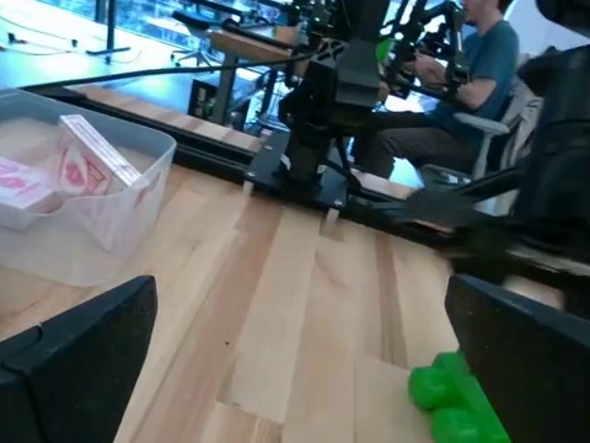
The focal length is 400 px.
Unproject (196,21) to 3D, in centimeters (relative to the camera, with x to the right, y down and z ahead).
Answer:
(-102.6, -206.4, 405.5)

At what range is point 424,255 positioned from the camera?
1.566 feet

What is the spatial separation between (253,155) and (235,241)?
0.622ft

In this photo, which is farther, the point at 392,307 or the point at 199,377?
the point at 392,307

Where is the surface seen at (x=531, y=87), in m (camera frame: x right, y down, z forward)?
(0.165, -0.093, 0.286)

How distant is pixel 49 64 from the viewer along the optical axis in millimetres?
3337

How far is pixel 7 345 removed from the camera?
2.50 inches

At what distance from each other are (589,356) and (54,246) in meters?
0.29

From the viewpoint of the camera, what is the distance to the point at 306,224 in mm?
459

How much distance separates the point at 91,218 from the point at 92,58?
437.9 cm

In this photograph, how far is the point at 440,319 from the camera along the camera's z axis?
37.7 cm

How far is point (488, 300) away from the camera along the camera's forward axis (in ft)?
0.30

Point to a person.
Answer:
(479, 62)

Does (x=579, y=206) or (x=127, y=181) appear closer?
(x=579, y=206)

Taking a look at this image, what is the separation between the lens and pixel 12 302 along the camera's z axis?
251 mm

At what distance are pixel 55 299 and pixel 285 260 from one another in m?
0.20

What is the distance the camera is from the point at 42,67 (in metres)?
3.22

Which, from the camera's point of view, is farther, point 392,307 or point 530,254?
point 392,307
